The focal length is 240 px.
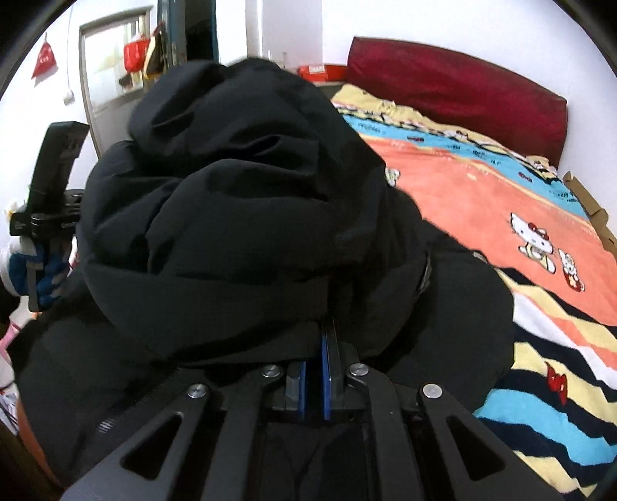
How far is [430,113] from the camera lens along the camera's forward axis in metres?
1.063

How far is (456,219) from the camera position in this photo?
40.4 centimetres

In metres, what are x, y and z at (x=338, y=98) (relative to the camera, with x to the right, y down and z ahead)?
(0.156, -1.018, 1.210)

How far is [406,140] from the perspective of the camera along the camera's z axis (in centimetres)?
79.8

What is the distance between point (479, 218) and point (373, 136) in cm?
57.3

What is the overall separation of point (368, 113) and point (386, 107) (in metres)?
0.176

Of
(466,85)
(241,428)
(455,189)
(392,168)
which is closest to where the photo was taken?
(241,428)

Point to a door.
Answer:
[112, 62]

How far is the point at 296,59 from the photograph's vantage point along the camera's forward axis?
1.124 meters

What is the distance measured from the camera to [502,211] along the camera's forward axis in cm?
44.5

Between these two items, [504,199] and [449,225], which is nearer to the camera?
[449,225]

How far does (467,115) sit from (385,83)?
1.733 feet

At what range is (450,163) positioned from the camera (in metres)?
0.621

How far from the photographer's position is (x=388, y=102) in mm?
1131

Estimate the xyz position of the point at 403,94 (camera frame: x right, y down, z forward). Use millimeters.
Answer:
(540, -996, 1078)

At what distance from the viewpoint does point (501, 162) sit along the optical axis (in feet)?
2.323

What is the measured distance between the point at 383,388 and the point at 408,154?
29.83 inches

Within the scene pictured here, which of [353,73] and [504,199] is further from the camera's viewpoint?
[353,73]
